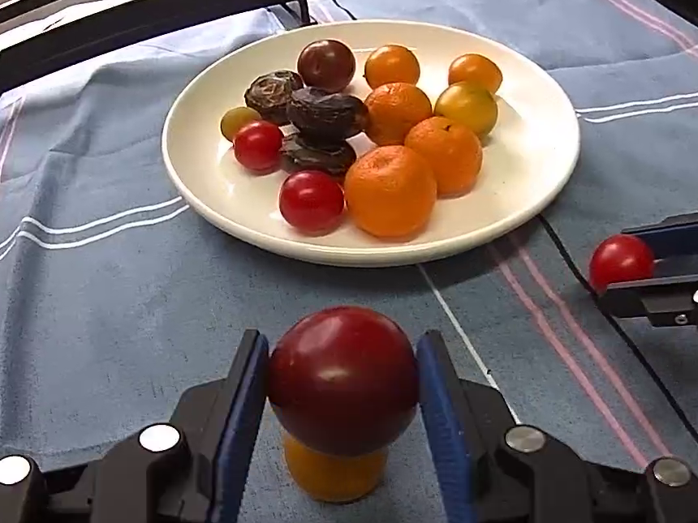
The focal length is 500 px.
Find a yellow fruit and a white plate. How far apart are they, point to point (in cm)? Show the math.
Yellow fruit: at (467, 104), depth ~ 28.4 cm
White plate: at (530, 155), depth ~ 28.9 cm
Difference in the image plane ~ 5.0 cm
Depth difference = 28.9 - 28.4 = 0.5 cm
Total distance = sqrt(difference in the image plane**2 + depth difference**2) = sqrt(5.0**2 + 0.5**2) = 5.0 cm
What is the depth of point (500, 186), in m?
0.274
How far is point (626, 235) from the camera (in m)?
0.195
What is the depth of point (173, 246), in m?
0.267
